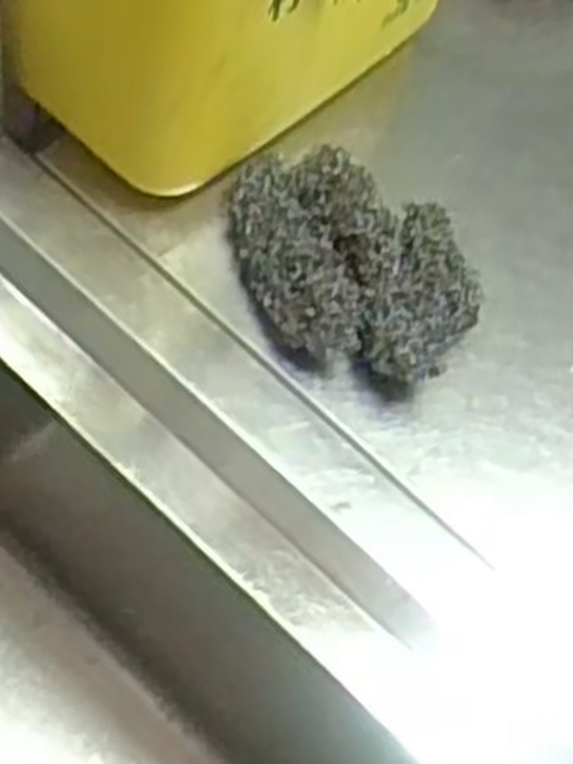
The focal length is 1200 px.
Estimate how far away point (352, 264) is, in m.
0.65
